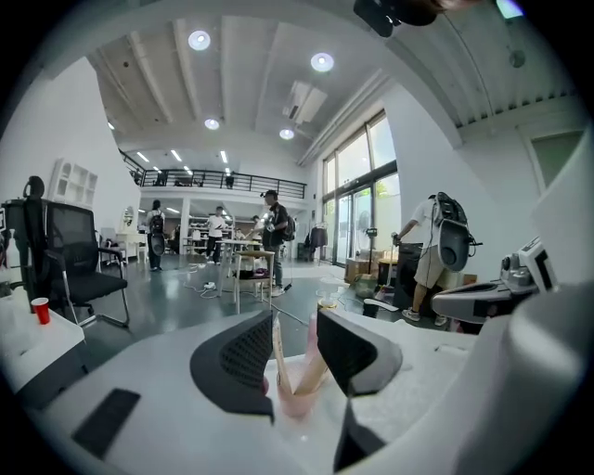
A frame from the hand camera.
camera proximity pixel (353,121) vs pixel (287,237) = Pixel (287,237).
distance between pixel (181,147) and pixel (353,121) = 23.3 feet.
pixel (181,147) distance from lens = 15.4 feet.
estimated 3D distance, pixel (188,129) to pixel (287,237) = 23.0 feet.
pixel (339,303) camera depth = 5.8 feet.
